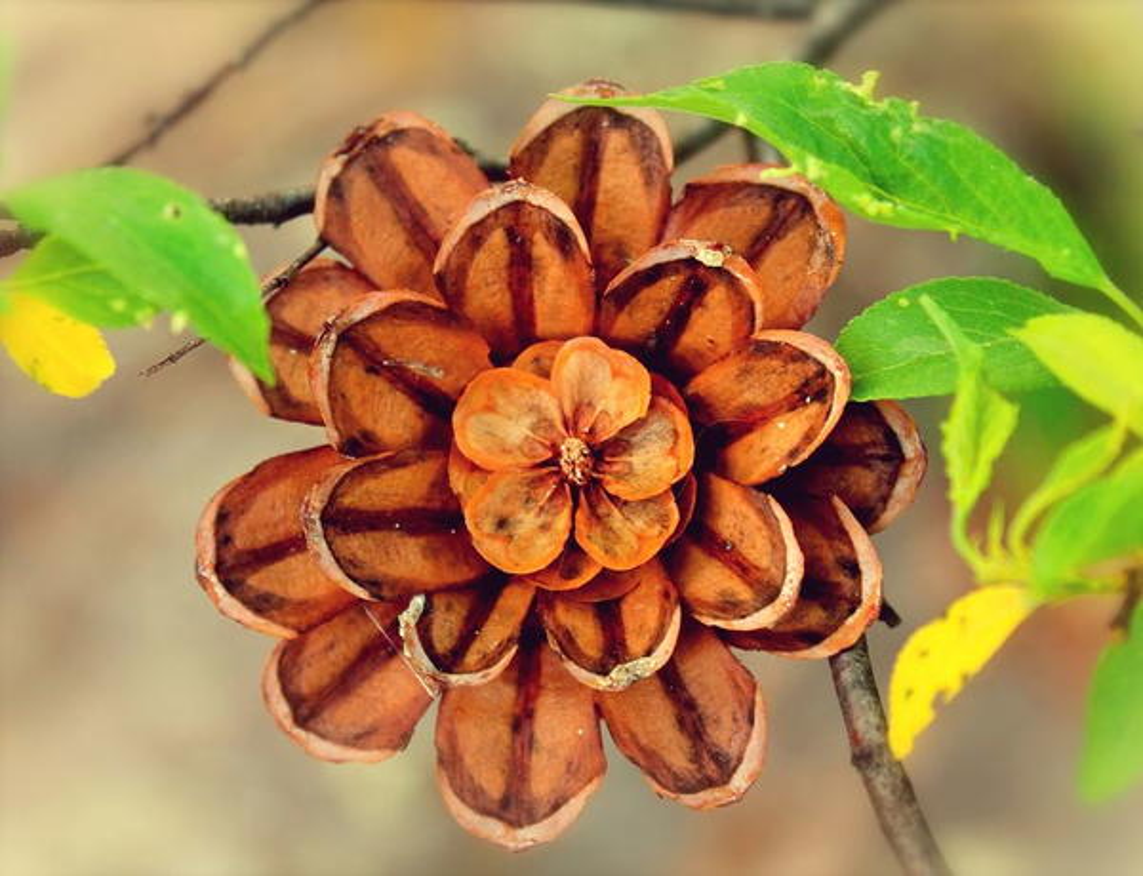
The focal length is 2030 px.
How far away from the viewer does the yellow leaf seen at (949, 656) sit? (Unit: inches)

8.1 inches

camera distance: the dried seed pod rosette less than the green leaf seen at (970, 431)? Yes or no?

no

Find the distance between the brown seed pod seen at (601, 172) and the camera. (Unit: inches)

9.8 inches

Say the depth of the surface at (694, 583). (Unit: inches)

9.5 inches

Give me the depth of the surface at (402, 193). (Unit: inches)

9.8 inches

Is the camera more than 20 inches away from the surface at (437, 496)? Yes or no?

no

